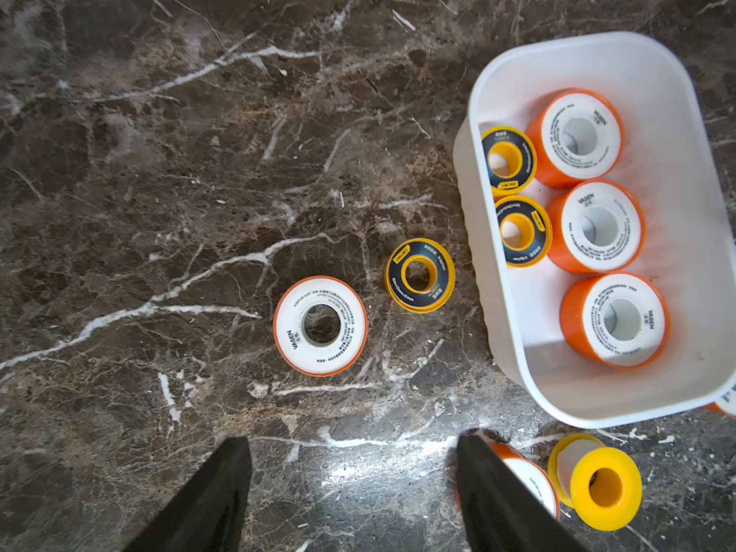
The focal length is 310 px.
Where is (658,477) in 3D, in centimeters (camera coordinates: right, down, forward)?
(24.4, 15.9, 27.5)

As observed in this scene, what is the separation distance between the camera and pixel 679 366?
9.48 inches

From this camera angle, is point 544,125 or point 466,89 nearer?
point 544,125

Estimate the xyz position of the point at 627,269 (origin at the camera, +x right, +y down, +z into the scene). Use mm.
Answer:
(226, -5, 284)

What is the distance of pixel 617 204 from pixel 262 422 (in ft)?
1.096

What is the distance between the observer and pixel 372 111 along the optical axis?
10.86 inches

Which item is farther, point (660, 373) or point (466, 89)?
point (466, 89)

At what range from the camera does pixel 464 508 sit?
3.56 inches

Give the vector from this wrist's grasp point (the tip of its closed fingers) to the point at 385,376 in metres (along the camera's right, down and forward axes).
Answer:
(0.019, 0.029, 0.165)

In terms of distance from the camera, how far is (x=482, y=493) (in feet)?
0.257

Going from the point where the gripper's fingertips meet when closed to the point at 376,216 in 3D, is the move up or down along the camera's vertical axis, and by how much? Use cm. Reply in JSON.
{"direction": "up", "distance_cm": 9.8}

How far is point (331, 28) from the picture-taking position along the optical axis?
27.8 cm

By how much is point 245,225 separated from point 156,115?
11.9 cm

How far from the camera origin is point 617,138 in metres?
0.267

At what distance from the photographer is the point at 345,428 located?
0.254 meters

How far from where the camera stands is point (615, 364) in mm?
251

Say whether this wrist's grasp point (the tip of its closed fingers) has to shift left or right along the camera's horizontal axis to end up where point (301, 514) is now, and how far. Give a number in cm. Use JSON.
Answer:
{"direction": "left", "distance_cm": 4.9}

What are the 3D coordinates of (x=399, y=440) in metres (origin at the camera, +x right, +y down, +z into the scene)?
(0.026, 0.128, 0.258)

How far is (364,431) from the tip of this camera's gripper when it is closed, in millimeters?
175

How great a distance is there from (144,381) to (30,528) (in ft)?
0.438

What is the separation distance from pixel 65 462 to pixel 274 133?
0.302 meters

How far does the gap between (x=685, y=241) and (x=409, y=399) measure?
23.7 cm

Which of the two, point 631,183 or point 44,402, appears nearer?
point 44,402

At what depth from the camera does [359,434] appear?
0.836 ft

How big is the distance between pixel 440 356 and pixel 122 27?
1.265ft
